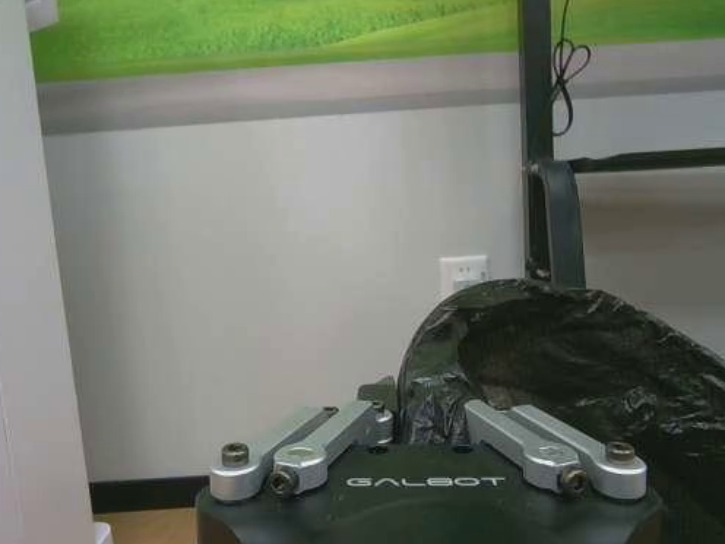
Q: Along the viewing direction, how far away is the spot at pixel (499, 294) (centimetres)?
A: 28.6 cm
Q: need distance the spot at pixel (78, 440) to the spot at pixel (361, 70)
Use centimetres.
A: 69.7 cm
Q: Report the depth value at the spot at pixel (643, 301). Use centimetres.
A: 100.3 cm
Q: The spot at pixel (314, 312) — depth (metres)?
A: 1.019 m
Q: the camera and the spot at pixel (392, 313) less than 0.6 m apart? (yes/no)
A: no
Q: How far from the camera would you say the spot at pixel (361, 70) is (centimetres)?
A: 95.3 cm
